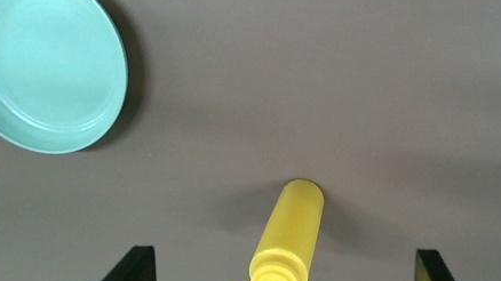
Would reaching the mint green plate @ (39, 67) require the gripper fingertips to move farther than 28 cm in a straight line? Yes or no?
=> yes
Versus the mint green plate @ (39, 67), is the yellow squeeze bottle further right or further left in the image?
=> right
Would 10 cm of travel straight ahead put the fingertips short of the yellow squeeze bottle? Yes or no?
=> yes
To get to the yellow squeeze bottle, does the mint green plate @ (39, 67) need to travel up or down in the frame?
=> down
